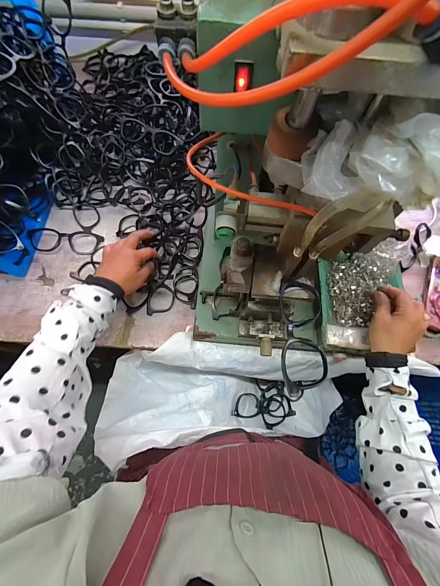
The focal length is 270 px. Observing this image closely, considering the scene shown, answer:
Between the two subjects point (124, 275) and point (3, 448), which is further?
point (124, 275)

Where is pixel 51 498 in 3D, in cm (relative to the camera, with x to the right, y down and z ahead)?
(-13.8, 16.9, 21.9)

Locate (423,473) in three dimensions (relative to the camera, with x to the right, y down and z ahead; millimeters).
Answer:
(251, 223, 333)

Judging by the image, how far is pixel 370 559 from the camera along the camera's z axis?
8.61 inches

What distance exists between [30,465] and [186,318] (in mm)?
307

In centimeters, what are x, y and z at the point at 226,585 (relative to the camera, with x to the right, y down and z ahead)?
(0.4, 20.2, 18.6)

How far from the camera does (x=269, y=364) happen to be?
0.490 meters

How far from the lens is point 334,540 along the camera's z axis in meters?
0.227

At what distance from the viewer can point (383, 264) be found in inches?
18.18

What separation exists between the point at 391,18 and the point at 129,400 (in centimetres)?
58.1

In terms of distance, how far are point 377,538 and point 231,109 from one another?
0.396 m

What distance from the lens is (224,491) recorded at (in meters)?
0.245

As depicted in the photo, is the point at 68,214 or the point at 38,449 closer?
the point at 38,449

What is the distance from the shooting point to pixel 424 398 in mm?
901

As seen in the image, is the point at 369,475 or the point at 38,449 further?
the point at 369,475

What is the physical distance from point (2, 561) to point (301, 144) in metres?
0.324

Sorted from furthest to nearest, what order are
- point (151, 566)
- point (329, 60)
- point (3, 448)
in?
point (3, 448)
point (151, 566)
point (329, 60)

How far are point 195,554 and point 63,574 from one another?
8.9 centimetres

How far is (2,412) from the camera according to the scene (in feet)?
0.897

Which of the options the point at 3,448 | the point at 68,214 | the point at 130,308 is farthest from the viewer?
the point at 68,214

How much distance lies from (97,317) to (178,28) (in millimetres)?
327

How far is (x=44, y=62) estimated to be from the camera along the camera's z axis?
1.639 feet

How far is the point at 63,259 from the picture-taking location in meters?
0.533
